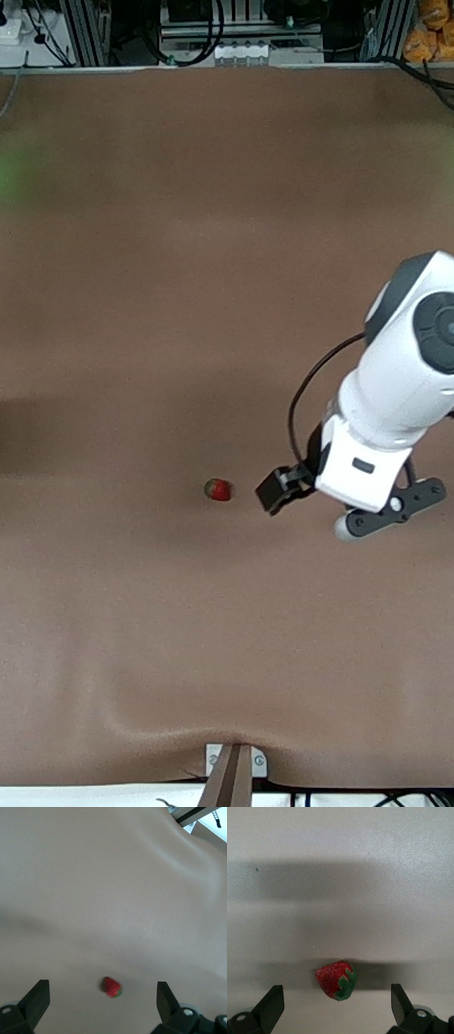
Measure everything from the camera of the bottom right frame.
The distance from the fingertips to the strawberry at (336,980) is 0.017 m.
